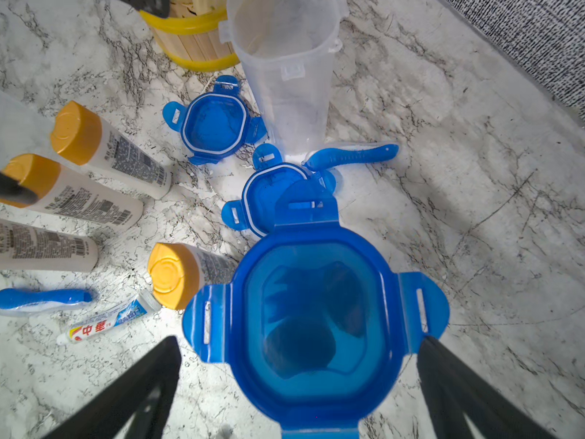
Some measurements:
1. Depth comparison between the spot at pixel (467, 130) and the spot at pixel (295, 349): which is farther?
spot at pixel (467, 130)
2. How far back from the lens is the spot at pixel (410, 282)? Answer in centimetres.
10.1
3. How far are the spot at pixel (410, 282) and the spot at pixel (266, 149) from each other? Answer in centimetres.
23.1
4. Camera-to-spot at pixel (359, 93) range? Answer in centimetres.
30.8
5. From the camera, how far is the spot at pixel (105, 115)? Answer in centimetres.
33.4
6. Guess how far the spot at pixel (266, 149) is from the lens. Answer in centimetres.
29.2
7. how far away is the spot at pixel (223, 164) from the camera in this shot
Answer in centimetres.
30.2
